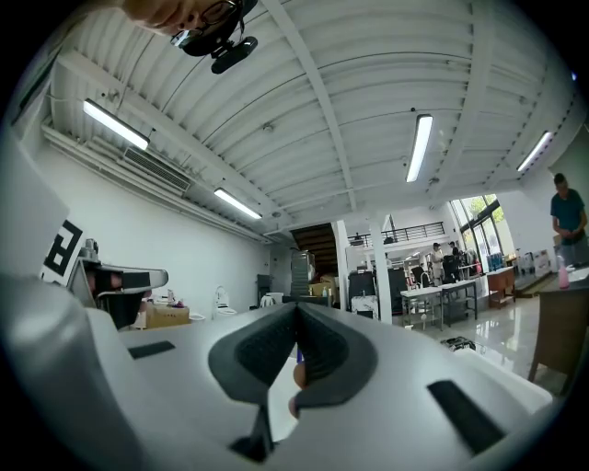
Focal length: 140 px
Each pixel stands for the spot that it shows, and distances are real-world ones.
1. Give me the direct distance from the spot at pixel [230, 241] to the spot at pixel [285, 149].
approx 306 cm
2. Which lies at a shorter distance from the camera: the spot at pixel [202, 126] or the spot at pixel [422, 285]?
The spot at pixel [202, 126], it seems.
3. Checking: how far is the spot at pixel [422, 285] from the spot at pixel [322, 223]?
roughly 289 cm
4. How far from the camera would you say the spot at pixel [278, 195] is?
298 cm or so.
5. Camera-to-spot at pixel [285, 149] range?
The camera is 187 cm from the spot at pixel [285, 149].
